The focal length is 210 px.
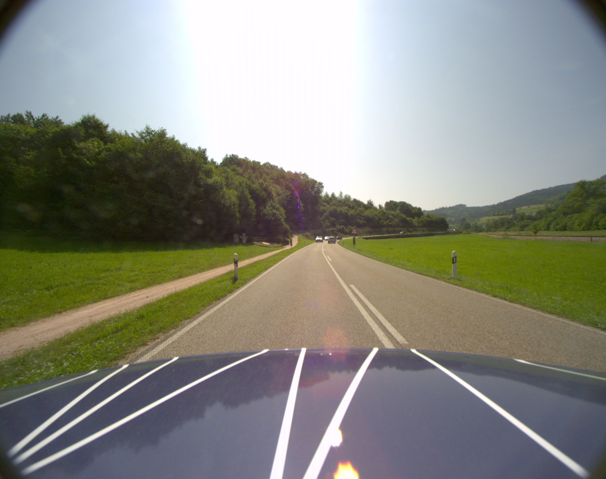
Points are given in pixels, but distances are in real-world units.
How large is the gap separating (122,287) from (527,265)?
806 inches

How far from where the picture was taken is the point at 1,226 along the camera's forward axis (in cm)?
2578

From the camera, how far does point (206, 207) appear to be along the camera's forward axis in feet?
104

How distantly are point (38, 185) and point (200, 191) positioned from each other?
18788 mm

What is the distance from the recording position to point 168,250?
2309 cm

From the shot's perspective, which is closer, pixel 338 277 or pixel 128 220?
pixel 338 277

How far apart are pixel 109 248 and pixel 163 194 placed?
1250cm

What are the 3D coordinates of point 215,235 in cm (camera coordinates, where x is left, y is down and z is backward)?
(1372, -99, -3287)

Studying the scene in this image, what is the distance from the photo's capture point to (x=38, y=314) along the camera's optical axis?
5300 mm

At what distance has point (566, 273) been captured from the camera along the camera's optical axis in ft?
32.5

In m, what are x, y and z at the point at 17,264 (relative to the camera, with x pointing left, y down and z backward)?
(15.29, 1.20, -11.37)

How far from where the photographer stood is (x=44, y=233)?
21.3 m

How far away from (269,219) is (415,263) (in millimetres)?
34323

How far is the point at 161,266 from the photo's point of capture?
1206cm

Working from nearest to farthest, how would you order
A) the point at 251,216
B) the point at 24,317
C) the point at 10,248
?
the point at 24,317, the point at 10,248, the point at 251,216

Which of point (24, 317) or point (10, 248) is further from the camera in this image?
point (10, 248)

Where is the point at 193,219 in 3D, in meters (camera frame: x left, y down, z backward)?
(15.27, -3.10, -29.40)

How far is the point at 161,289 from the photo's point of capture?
7885 millimetres

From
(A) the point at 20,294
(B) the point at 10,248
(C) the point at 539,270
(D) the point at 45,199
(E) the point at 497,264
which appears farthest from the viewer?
(D) the point at 45,199

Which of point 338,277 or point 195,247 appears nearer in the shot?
point 338,277

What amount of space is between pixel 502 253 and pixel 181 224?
35.9 m

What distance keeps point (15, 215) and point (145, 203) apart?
14.3 metres

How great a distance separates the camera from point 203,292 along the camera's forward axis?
637cm
